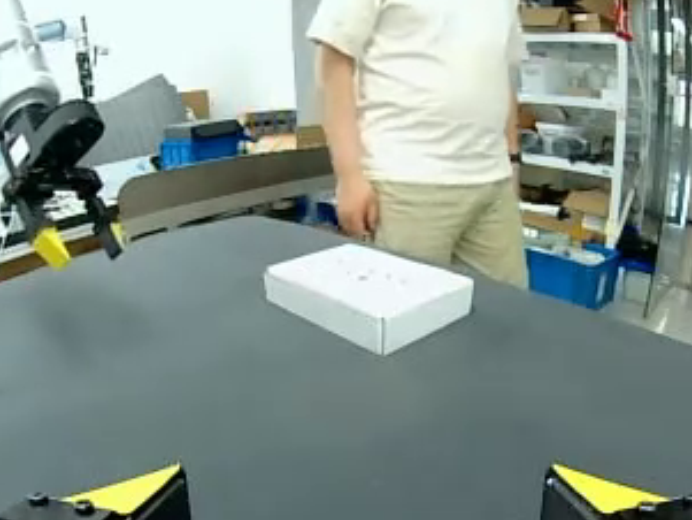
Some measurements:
The camera is separated from the white box at x=368, y=293 by 49.5 cm.
Measured in 3D, the distance from pixel x=293, y=436 to the white box at x=368, y=293 is 19.7 cm.
The segment joining pixel x=196, y=205 and pixel x=536, y=346 has a length of 195.5 cm.
Of pixel x=536, y=346 and pixel x=235, y=130, the shallower in depth is pixel x=536, y=346.
The real-world distance between pixel x=12, y=353 and pixel x=210, y=346 is approximately 25.7 cm.
The Euclidean distance from pixel x=235, y=130 to pixel x=658, y=454 measures 250.7 cm.
Along the camera's viewing axis, pixel x=196, y=205 is 215.6 cm out.
From the camera's viewpoint, the farther of pixel x=12, y=353 and pixel x=293, y=436 is pixel x=12, y=353.
